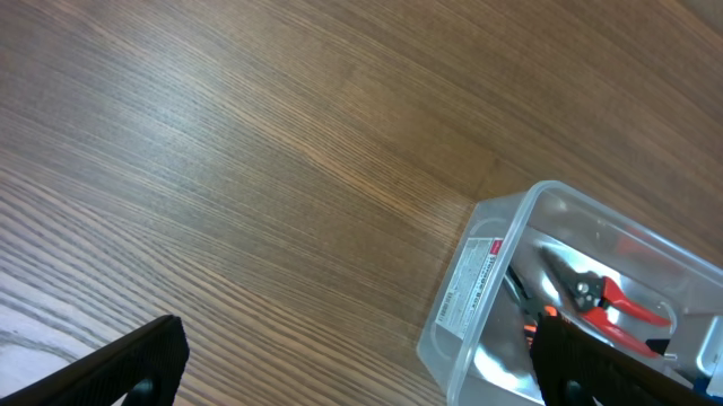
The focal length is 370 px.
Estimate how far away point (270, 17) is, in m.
0.327
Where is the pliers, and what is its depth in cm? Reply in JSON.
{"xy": [593, 291], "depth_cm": 37.1}
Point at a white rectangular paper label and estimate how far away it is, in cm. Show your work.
Location: (480, 249)
Edges: (449, 330), (485, 238)
Span in pixels = √((485 - 449)² + (330 - 238)²) = 99 px
Actual span ≈ 7.9 cm
Distance from the camera = focal length · actual span / span in pixels = 370 · 7.9 / 99 = 29.5 cm
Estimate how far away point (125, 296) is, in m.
0.292
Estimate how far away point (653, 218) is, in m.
0.404
